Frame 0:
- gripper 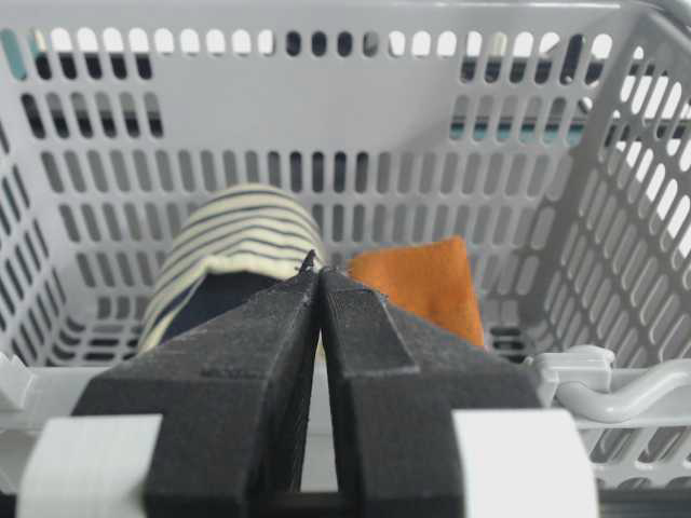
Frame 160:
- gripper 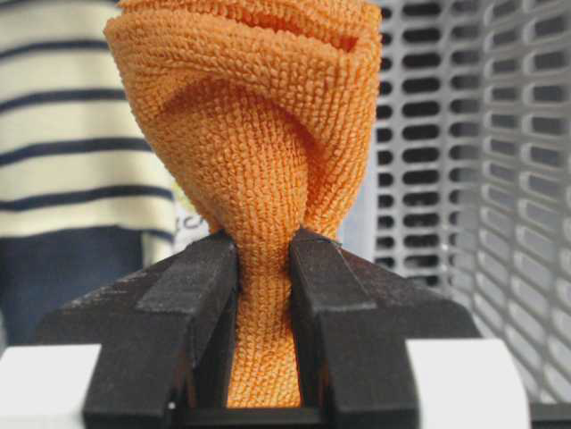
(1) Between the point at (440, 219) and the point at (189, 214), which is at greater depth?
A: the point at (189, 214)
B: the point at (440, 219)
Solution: B
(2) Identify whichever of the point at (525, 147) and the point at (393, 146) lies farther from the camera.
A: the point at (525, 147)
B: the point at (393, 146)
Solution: B
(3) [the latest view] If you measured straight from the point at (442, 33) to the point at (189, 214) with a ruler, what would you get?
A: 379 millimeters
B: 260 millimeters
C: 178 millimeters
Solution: C
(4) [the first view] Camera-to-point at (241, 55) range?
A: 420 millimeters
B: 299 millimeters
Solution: A
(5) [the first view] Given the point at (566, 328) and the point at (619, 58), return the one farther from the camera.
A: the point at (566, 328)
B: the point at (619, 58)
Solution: A
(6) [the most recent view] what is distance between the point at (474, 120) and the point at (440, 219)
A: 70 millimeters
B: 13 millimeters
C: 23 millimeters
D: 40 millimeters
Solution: A
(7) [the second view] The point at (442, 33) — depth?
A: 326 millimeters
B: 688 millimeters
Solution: A
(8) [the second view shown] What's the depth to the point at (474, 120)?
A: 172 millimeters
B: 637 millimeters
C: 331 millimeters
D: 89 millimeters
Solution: C
